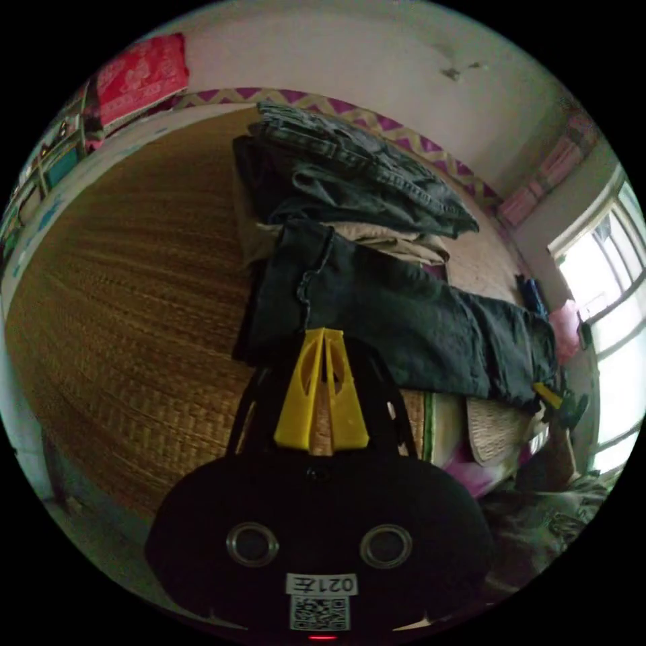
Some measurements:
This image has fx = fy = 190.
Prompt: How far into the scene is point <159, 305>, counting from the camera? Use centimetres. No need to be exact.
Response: approx. 16 centimetres

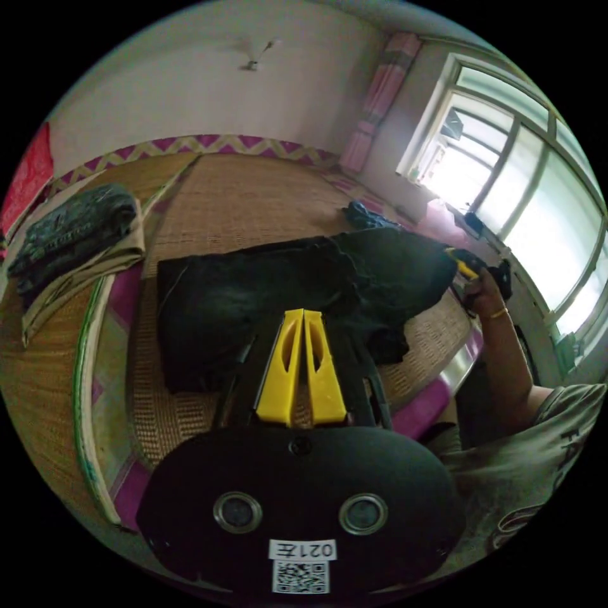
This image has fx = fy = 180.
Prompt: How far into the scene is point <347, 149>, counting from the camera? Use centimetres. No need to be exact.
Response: approx. 131 centimetres

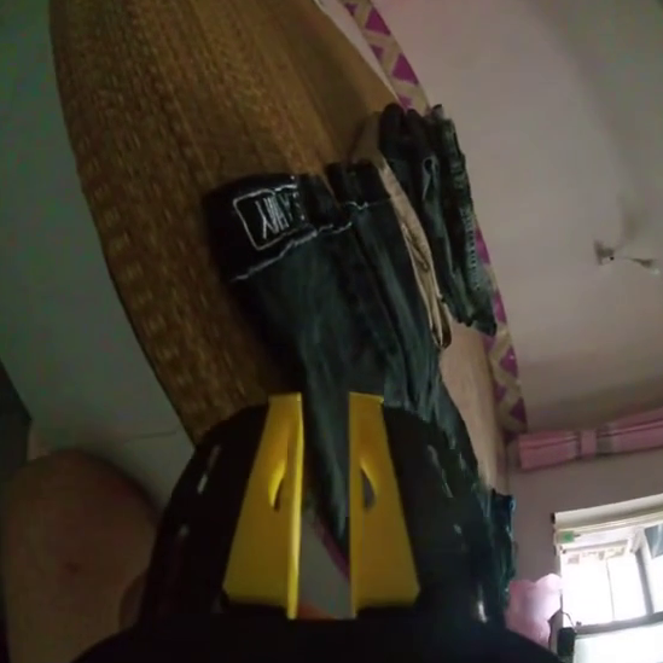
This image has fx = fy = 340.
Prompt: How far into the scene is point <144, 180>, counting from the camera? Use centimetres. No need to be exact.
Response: approx. 16 centimetres

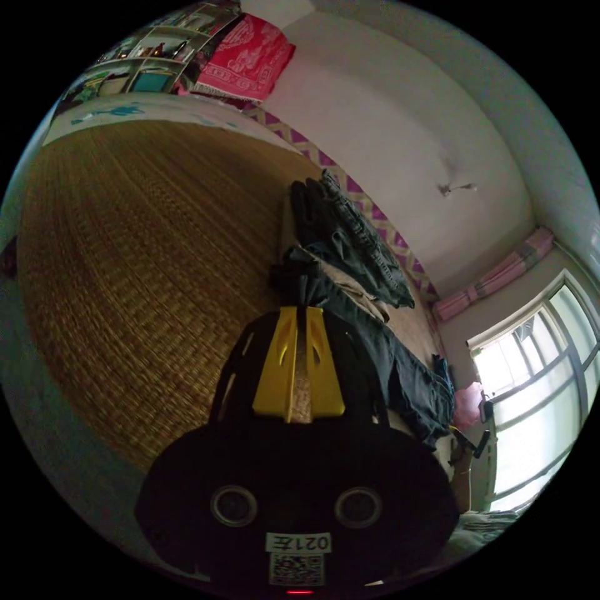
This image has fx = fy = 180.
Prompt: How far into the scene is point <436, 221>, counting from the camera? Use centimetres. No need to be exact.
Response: approx. 145 centimetres

